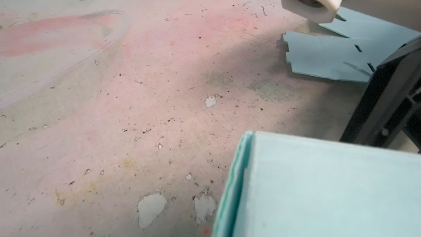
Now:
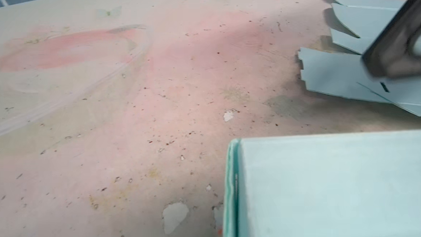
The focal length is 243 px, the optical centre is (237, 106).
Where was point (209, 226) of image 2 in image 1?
[189, 217]
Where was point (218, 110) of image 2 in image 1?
[200, 96]
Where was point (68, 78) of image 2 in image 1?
[34, 66]
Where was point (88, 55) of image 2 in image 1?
[58, 42]
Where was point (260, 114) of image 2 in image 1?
[244, 99]
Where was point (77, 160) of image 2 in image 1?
[41, 152]
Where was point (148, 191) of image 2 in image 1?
[122, 183]
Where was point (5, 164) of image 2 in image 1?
out of view
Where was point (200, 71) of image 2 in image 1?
[180, 56]
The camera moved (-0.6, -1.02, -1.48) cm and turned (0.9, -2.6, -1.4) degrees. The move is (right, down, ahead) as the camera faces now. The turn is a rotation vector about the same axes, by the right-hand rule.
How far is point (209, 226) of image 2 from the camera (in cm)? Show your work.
Same point in image 1: (189, 217)
Lens distortion: small, but non-square pixels can throw off triangulation
Depth ≈ 17.5 cm
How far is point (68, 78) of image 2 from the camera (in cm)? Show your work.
Same point in image 1: (34, 66)
Lens distortion: small
With the camera's turn undone = (34, 66) rotated by (-0.9, 2.6, 1.4) degrees = (53, 67)
Parallax in x = 53 − 68 = -15 px
Pixels from centre = 53 − 237 = -184 px
Depth = (focal length × move right − pixels from centre × move ahead) / parallax = (243 × (-0.6) − (-184) × (-1.48)) / (-15) = (-145.8 − 272.32) / (-15) = -418.12 / (-15) = 27.9 cm
